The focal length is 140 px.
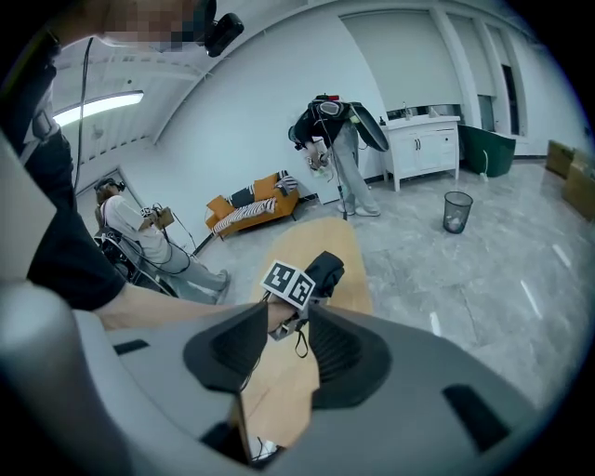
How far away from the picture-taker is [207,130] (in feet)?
5.697

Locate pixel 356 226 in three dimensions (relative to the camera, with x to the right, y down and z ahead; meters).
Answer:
(0.613, -0.107, 1.277)

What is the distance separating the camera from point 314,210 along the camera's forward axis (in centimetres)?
188.0

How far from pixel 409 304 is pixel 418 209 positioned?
0.936 meters

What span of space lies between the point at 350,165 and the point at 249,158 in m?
1.579

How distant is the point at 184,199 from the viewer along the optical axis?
8.403ft

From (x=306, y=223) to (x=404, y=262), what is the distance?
714mm

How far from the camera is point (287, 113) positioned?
148.0 cm

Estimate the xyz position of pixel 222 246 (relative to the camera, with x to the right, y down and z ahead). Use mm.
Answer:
(-1241, 166, 2359)

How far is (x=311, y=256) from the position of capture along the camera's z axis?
63.1 cm

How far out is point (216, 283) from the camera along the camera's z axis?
1.278 metres

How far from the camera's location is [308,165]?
5.446ft

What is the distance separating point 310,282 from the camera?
27.5 cm

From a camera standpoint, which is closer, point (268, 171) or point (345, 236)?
point (345, 236)

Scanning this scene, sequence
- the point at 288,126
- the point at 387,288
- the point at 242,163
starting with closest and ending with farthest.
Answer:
1. the point at 387,288
2. the point at 288,126
3. the point at 242,163

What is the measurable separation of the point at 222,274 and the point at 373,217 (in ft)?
5.642

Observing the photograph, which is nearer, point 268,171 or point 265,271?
point 265,271

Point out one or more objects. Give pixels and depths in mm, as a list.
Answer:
- walls (243,122): 1620 mm
